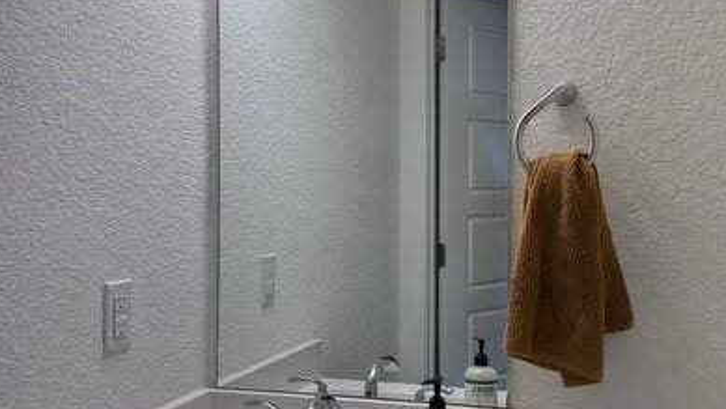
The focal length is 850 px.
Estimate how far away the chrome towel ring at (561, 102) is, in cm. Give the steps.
Endpoints: (575, 83), (521, 167)
Real size ≈ 17.4 cm
Apparent size = √((575 − 521)² + (167 − 83)²) = 100 px
Depth = focal length × real size / apparent size = 850 × 17.4 / 100 = 147.9 cm
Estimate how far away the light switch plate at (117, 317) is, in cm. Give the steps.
Endpoints: (117, 279), (116, 355)
Real size ≈ 12.4 cm
Apparent size = √((117 − 116)² + (355 − 279)²) = 76 px
Depth = focal length × real size / apparent size = 850 × 12.4 / 76 = 138.7 cm
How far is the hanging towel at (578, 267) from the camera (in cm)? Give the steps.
Endpoints: (587, 153), (563, 383)
Real size ≈ 38.1 cm
Apparent size = √((587 − 563)² + (383 − 153)²) = 231 px
Depth = focal length × real size / apparent size = 850 × 38.1 / 231 = 140.2 cm
